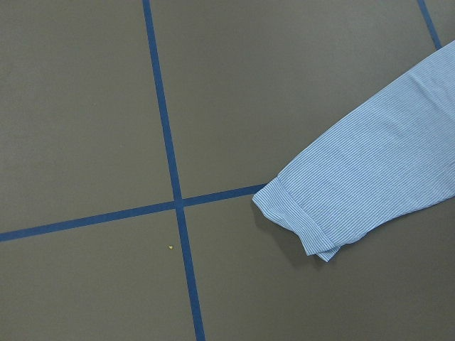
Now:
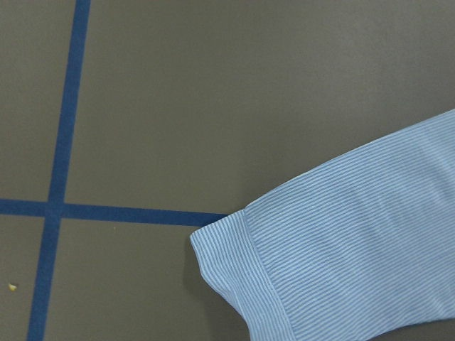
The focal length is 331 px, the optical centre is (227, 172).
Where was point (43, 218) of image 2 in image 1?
[174, 209]
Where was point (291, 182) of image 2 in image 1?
[299, 155]
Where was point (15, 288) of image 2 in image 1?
[172, 247]
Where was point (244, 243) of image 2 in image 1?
[283, 194]
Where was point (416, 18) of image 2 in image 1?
[348, 39]
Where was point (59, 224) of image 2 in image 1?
[183, 210]
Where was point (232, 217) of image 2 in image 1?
[271, 182]
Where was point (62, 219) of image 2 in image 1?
[184, 207]
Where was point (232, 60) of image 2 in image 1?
[246, 100]
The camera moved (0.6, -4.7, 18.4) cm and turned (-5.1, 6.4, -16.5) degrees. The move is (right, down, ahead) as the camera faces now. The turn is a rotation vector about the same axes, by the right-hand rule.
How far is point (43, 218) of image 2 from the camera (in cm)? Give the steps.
In image 1: (174, 209)
Lens distortion: small
Without the rotation = (174, 209) rotated by (5.1, -6.4, 16.5) degrees = (132, 158)
Disparity in x = 132 - 43 = 89 px
Pixels from centre = 132 - 227 = -95 px
Depth = (focal length * move right - pixels from centre * move ahead) / disparity = (331 * 0.6 - (-95) * 18.4) / 89 = (198.6 - (-1748)) / 89 = 1946.6 / 89 = 21.9 cm
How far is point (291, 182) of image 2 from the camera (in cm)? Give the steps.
In image 1: (299, 155)
Lens distortion: small
Without the rotation = (299, 155) rotated by (5.1, -6.4, 16.5) degrees = (268, 142)
Disparity in y = 142 - 182 = -40 px
Pixels from centre = 142 - 172 = -30 px
Depth = (focal length * move down - pixels from centre * move ahead) / disparity = (331 * (-4.7) - (-30) * 18.4) / (-40) = (-1555.7 - (-552)) / (-40) = -1003.7 / (-40) = 25.1 cm
